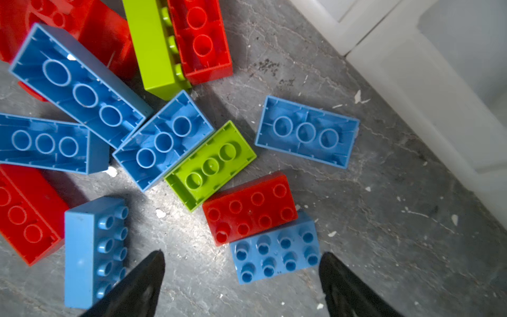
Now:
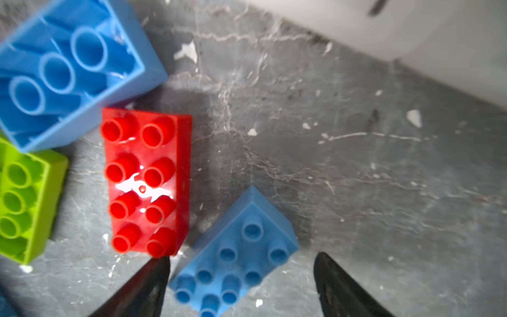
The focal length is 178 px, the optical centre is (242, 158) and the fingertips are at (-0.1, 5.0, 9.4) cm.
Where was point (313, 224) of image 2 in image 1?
[379, 260]
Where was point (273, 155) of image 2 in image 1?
[374, 207]
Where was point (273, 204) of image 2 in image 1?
[360, 237]
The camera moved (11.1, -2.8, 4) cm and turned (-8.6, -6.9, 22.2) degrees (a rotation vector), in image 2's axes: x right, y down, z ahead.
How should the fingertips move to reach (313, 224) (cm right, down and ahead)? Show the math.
In image 1: (379, 260)
Lens distortion: small
Without the rotation = (379, 260) rotated by (8.6, 6.9, -22.2) degrees = (434, 172)
Parallax in x = 434 − 313 = 121 px
Pixels from centre = 434 − 242 = 192 px
Depth = (focal length × move right − pixels from centre × move ahead) ÷ parallax = (178 × 11.1 − 192 × 4) ÷ 121 = (1975.8 − 768) ÷ 121 = 1207.8 ÷ 121 = 10.0 cm
Right of the camera ≈ 4.0 cm
Down from the camera ≈ 3.5 cm
Offset = (right, down, depth) − fingertips = (4.0, 3.5, 10.0) − (-0.1, 5.0, 9.4) = (4.1, -1.5, 0.6) cm
Between the fingers? maybe
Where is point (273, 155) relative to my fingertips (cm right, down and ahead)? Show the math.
In image 1: (374, 207)
Lens distortion: small
Without the rotation = (374, 207) rotated by (8.6, 6.9, -22.2) degrees = (414, 121)
Parallax in x = 414 − 273 = 141 px
Pixels from centre = 414 − 242 = 172 px
Depth = (focal length × move right − pixels from centre × move ahead) ÷ parallax = (178 × 11.1 − 172 × 4) ÷ 141 = (1975.8 − 688) ÷ 141 = 1287.8 ÷ 141 = 9.1 cm
Right of the camera = (x − centre x) × depth ÷ focal length = (273 − 242) × 9.1 ÷ 178 = 1.6 cm
Down from the camera = (y − centre y) × depth ÷ focal length = (155 − 158) × 9.1 ÷ 178 = -0.2 cm
Offset = (right, down, depth) − fingertips = (1.6, -0.2, 9.1) − (-0.1, 5.0, 9.4) = (1.7, -5.2, -0.3) cm
Between the fingers? no
